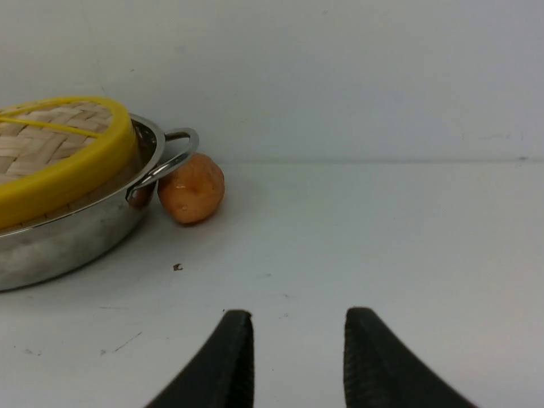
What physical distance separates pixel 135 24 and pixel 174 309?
0.984ft

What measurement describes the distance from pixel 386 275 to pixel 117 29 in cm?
36.0

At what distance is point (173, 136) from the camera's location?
472 millimetres

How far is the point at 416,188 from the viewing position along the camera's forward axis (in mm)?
485

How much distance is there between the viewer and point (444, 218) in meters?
0.438

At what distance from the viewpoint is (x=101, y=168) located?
0.397 m

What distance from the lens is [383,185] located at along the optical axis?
497mm

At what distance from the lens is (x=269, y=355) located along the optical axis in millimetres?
327

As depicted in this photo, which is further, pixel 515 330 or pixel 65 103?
pixel 65 103

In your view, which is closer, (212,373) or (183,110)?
(212,373)

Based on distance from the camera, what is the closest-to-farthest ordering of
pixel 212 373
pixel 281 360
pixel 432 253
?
1. pixel 212 373
2. pixel 281 360
3. pixel 432 253

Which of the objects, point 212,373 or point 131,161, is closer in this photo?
point 212,373

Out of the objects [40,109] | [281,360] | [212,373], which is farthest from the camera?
[40,109]

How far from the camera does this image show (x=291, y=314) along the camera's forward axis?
0.356 metres

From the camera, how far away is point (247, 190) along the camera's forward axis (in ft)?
1.687

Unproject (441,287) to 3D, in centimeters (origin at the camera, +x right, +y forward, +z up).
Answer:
(12.1, 36.4, -6.0)

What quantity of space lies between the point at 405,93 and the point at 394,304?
0.241m

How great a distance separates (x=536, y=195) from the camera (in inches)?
17.96

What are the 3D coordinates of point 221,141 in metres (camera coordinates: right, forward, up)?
(-0.057, 0.576, 0.069)

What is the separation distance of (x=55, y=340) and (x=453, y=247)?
30.2 cm

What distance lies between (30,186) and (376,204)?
0.930 ft

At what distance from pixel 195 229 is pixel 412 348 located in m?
0.220

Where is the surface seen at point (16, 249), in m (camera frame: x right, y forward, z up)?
(-0.177, 0.361, -0.032)
